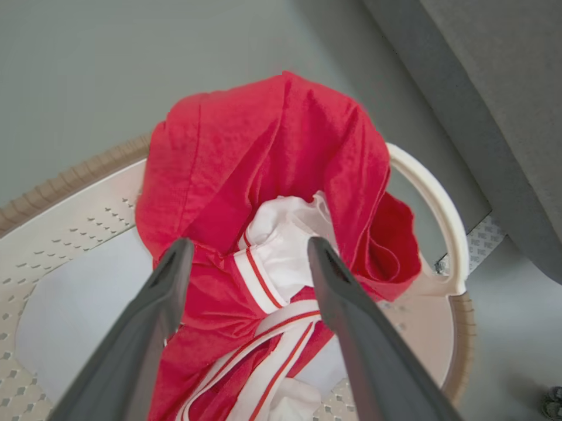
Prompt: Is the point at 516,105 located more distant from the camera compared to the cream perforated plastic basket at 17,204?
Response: Yes.

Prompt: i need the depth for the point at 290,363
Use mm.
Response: 207 mm, roughly.

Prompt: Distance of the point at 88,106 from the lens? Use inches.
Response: Approximately 11.3 in.

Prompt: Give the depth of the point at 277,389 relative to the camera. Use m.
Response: Approximately 0.208 m.

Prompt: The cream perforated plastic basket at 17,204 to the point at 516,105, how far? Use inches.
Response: Estimated: 15.3 in.

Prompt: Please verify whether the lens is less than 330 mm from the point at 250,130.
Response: Yes.

